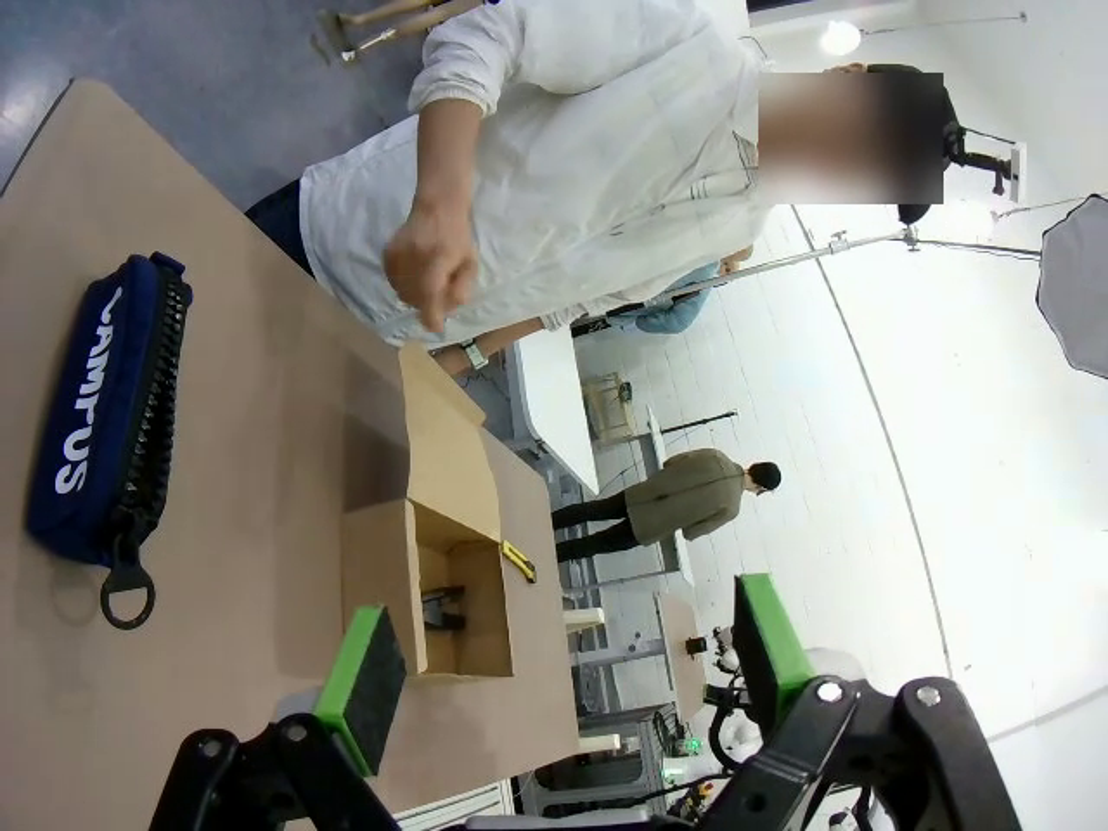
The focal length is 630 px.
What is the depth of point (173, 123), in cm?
139.5
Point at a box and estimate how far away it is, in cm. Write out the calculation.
Pixel: (447, 544)
Endpoints: (432, 360), (432, 676)
Size in pixels = 676 − 360 = 316 px
True size ≈ 39.7 cm
Distance from the camera = focal length × true size / size in pixels = 630 × 39.7 / 316 = 79.1 cm
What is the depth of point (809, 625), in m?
3.884
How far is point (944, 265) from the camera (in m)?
4.228
